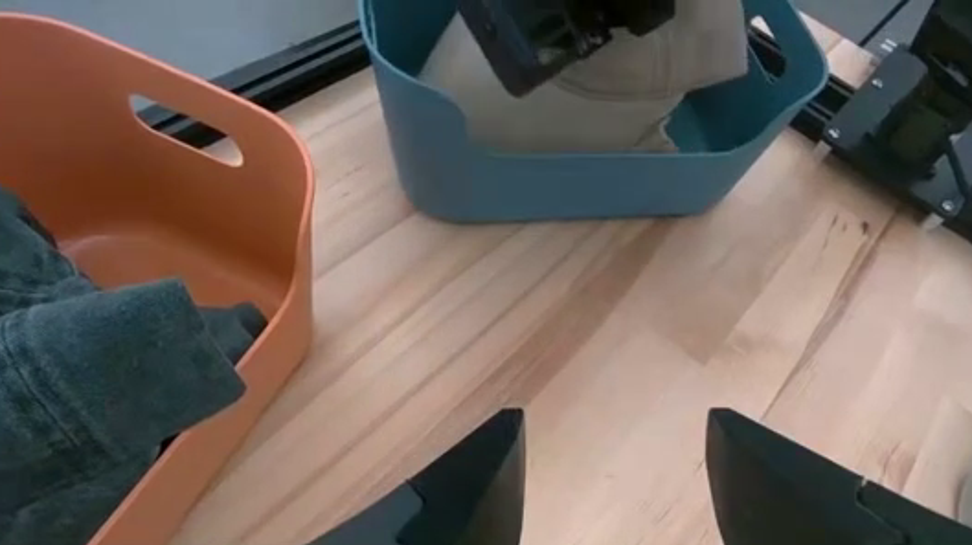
Distance from the claw tips to the dark grey hat at 83,367 is estimated at 7.2 inches.
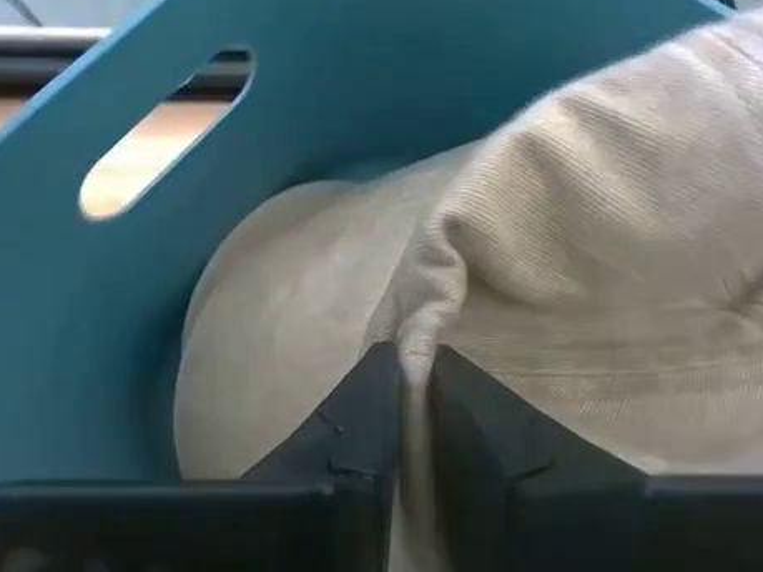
Distance from the claw tips to the beige hat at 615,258 is estimated at 1.9 inches.
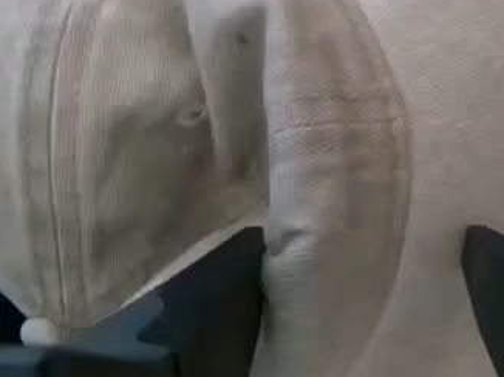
Distance from the claw tips to the crown is estimated at 1.0 inches.
